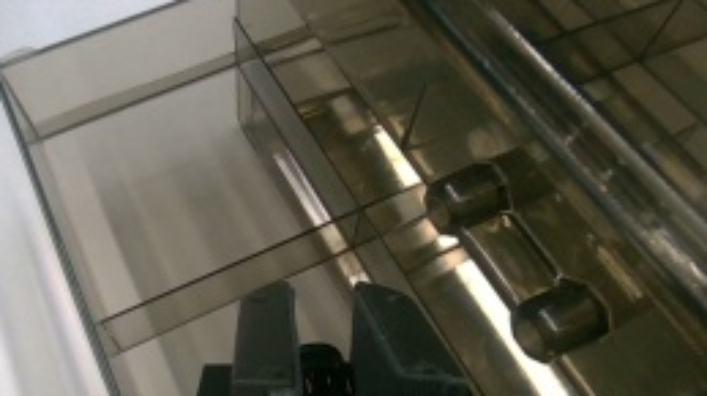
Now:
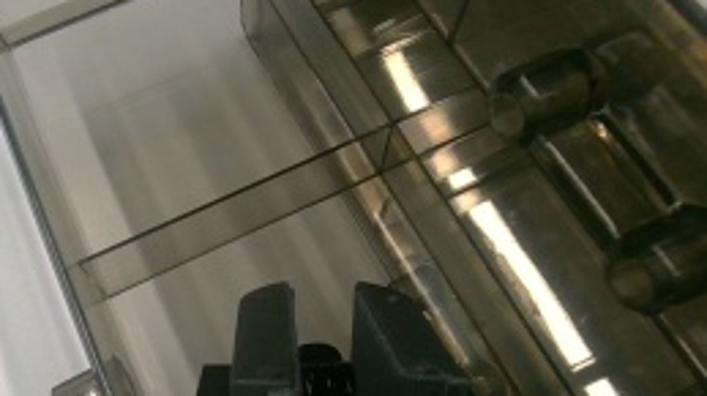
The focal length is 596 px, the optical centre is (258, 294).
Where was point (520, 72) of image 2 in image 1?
[446, 181]
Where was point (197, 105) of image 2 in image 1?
[199, 187]
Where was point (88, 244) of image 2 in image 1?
[106, 306]
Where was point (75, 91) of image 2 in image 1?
[93, 174]
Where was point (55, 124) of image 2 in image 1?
[76, 202]
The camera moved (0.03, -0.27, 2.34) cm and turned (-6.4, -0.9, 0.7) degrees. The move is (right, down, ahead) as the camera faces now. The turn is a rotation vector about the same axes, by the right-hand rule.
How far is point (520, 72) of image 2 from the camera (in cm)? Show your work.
In image 1: (446, 181)
Lens distortion: small
Without the rotation = (446, 181) rotated by (6.4, 0.9, -0.7) degrees = (460, 107)
Disparity in x = 460 - 520 = -60 px
Pixels from centre = 460 - 258 = 202 px
Depth = (focal length * move right - pixels from centre * move ahead) / disparity = (596 * 0.03 - 202 * 2.34) / (-60) = (17.88 - 472.68) / (-60) = -454.8 / (-60) = 7.6 cm
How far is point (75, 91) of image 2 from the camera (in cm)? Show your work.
In image 1: (93, 174)
Lens distortion: small
Without the rotation = (93, 174) rotated by (6.4, 0.9, -0.7) degrees = (96, 106)
Disparity in x = 96 - 75 = 21 px
Pixels from centre = 96 - 258 = -162 px
Depth = (focal length * move right - pixels from centre * move ahead) / disparity = (596 * 0.03 - (-162) * 2.34) / 21 = (17.88 - (-379.08)) / 21 = 396.96 / 21 = 18.9 cm
